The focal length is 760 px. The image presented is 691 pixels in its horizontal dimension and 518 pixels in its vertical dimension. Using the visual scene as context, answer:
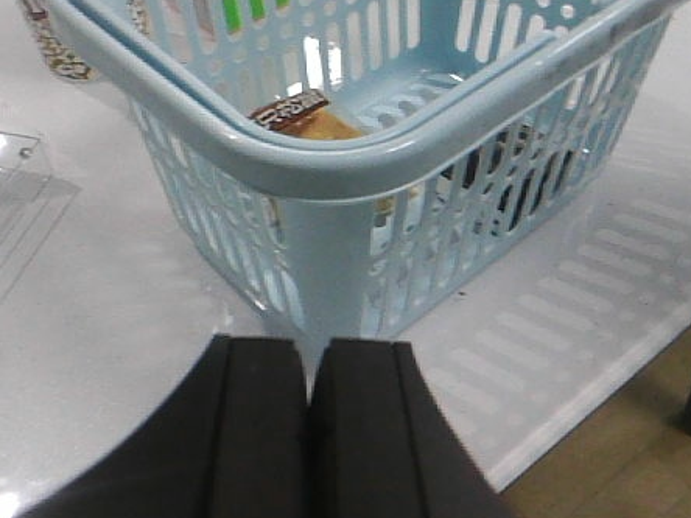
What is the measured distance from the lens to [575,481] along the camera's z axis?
1134 millimetres

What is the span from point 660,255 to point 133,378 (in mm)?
322

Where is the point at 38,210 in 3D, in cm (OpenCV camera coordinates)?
(-20.8, -3.3, 51.0)

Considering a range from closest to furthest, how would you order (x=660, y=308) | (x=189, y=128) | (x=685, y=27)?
1. (x=189, y=128)
2. (x=660, y=308)
3. (x=685, y=27)

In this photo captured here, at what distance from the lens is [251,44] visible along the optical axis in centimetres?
46.6

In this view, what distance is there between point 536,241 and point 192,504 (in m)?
0.432

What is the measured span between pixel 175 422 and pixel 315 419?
19 millimetres

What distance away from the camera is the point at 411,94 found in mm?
573

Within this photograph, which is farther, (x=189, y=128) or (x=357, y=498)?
(x=189, y=128)

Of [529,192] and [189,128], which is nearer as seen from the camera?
[189,128]

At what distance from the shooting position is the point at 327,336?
1.289ft

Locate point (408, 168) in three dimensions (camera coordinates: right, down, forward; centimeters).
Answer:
(2.3, -3.3, 27.6)

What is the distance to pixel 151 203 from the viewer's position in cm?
51.3

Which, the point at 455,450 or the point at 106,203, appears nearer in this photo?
the point at 455,450

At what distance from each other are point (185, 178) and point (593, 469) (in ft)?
3.071

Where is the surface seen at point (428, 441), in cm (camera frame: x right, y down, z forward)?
(1.0, 2.1, 9.1)

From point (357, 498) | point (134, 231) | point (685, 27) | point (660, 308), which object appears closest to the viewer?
point (357, 498)

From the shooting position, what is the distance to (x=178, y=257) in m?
0.480

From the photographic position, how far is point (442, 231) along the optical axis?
380 millimetres

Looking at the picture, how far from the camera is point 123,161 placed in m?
0.540

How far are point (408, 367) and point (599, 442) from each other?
115.6 centimetres

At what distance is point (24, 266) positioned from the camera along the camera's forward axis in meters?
0.478

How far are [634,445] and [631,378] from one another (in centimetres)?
81.6
